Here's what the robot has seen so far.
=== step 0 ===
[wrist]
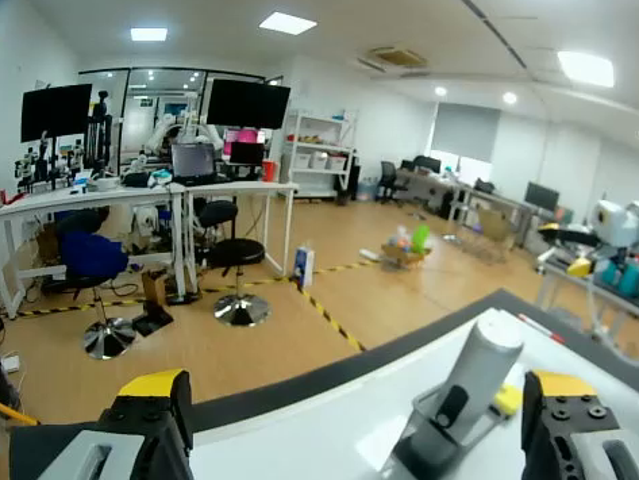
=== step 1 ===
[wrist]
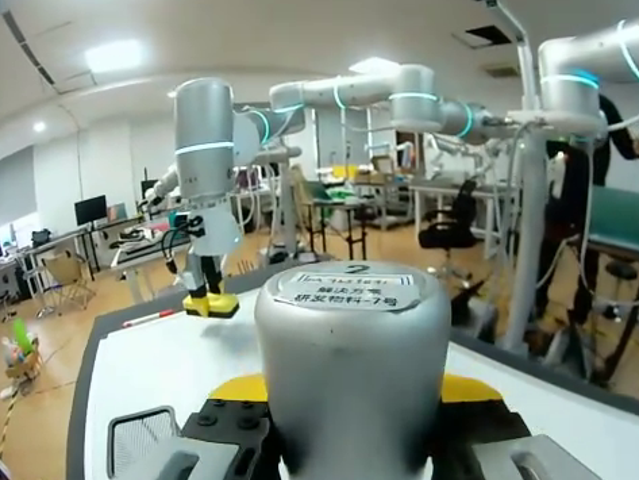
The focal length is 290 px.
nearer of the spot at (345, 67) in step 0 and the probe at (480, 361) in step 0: probe at (480, 361) in step 0
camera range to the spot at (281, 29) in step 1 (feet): 8.1
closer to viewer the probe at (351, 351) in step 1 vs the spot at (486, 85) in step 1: probe at (351, 351) in step 1
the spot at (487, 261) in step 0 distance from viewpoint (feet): 10.8
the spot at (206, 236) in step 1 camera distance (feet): 1.4
